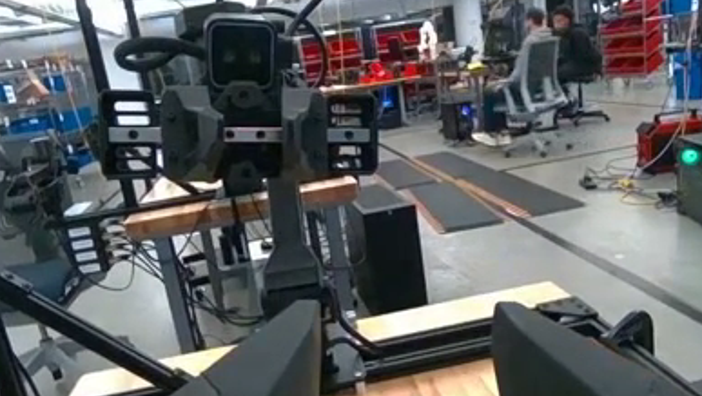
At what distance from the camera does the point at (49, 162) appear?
About 188.2 centimeters.
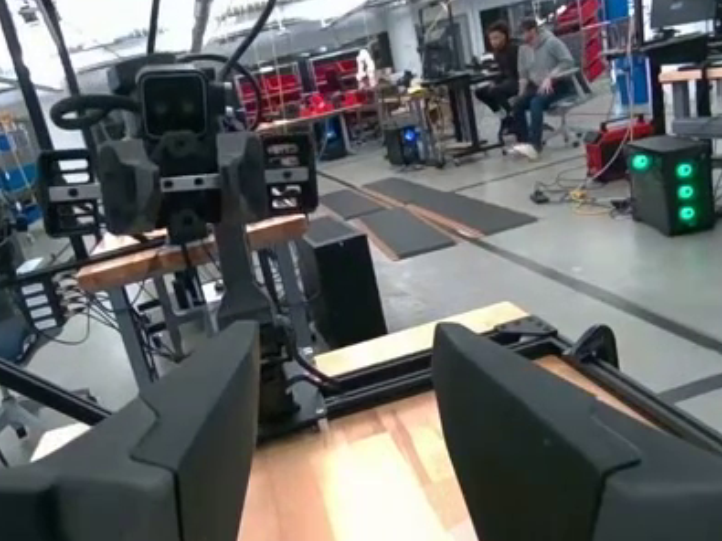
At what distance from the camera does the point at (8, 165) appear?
About 427.2 centimeters.
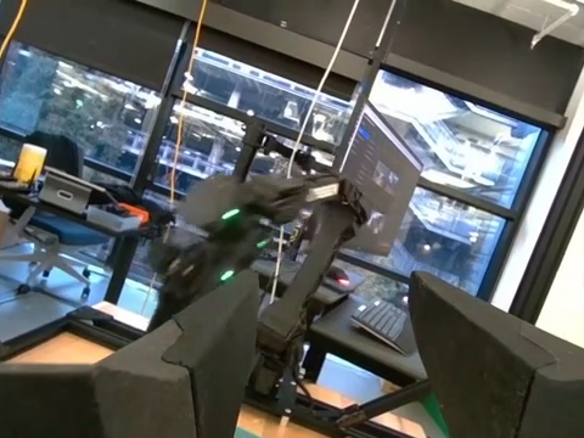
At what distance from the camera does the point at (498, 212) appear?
About 339.1 centimeters.
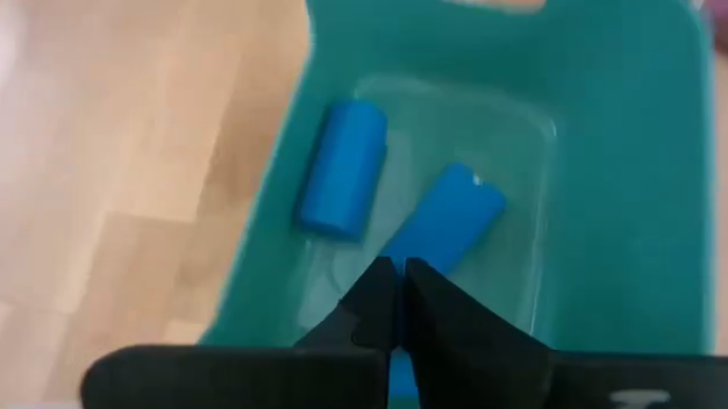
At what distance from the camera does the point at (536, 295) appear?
About 17.1 centimeters.
